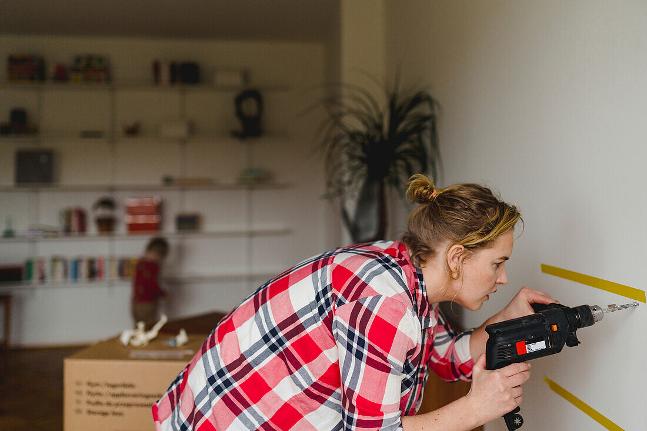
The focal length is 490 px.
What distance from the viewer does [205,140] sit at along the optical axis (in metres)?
4.72

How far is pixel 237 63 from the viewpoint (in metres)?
4.78

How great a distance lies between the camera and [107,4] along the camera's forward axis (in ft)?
12.4

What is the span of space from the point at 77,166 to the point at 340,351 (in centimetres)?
442

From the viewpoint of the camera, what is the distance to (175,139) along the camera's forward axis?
465 cm

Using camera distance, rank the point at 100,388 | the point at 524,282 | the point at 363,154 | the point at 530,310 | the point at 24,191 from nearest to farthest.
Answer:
the point at 530,310 → the point at 524,282 → the point at 100,388 → the point at 363,154 → the point at 24,191

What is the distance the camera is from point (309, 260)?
1046 mm

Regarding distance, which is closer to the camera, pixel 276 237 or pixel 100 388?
pixel 100 388

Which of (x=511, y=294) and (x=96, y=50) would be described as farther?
(x=96, y=50)

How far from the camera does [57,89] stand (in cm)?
454

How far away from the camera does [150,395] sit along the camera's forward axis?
5.39ft

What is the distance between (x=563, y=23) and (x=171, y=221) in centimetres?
413

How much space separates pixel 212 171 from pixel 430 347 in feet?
12.8

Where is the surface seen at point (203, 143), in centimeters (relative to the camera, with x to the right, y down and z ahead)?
(-117, -70, 472)

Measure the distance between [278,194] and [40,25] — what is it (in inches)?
101

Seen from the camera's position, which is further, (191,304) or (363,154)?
(191,304)

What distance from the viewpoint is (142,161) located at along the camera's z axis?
4668mm

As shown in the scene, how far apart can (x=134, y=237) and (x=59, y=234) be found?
2.14ft

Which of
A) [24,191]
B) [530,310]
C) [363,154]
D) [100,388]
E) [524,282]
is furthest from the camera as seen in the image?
[24,191]

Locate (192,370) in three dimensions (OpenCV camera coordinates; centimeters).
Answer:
(-30, 35, 111)

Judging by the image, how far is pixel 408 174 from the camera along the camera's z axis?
2.31 meters

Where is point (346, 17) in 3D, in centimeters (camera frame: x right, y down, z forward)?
(15, -130, 321)

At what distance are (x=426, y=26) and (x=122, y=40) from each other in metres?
3.44
